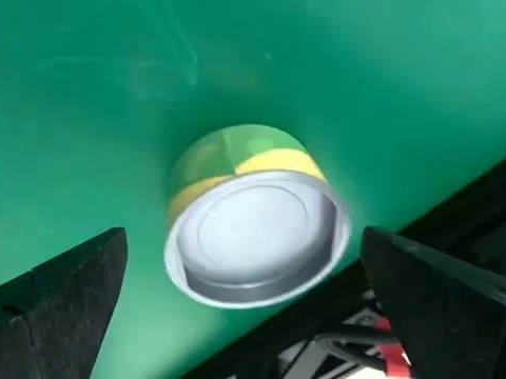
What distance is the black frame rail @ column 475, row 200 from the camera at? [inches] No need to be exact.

The black frame rail @ column 475, row 200 sits about 6 inches away.

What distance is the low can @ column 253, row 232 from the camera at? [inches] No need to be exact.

The low can @ column 253, row 232 sits about 5 inches away.

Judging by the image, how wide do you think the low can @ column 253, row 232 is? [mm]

About 60 millimetres.

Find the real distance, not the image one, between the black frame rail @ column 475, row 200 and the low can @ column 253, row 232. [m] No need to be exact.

It comes to 0.11 metres.

